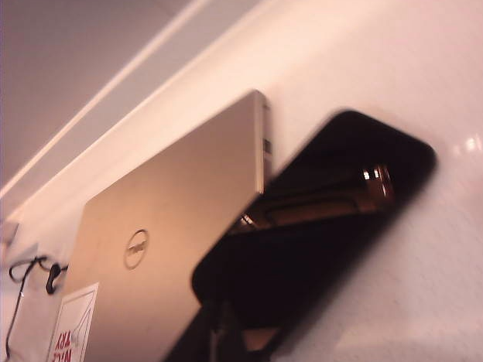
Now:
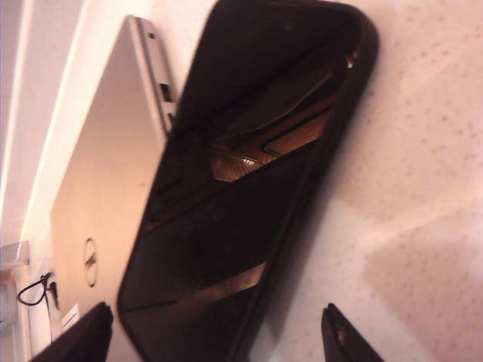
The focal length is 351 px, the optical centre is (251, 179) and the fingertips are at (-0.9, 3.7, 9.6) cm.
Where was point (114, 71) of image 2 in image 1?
[228, 119]
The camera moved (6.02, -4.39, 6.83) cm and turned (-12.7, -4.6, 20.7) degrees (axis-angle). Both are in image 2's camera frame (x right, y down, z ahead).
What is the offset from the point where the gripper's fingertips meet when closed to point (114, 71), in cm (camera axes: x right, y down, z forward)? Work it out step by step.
Same point in image 1: (228, 119)
Lens distortion: small
Without the rotation = (228, 119) rotated by (12.7, 4.6, -20.7) degrees = (220, 44)
Disparity in x = 220 − 114 = 106 px
Pixels from centre = 220 − 251 = -31 px
Depth = (focal length × move right − pixels from centre × move ahead) ÷ disparity = (351 × 6.02 − (-31) × 6.83) ÷ 106 = (2113.02 − (-211.73)) ÷ 106 = 2324.75 ÷ 106 = 21.9 cm
Right of the camera = (x − centre x) × depth ÷ focal length = (114 − 251) × 21.9 ÷ 351 = -8.5 cm
Down from the camera = (y − centre y) × depth ÷ focal length = (71 − 179) × 21.9 ÷ 351 = -6.7 cm
Offset = (right, down, depth) − fingertips = (-8.5, -6.7, 21.9) − (-0.9, 3.7, 9.6) = (-7.6, -10.4, 12.3) cm
Between the fingers? no
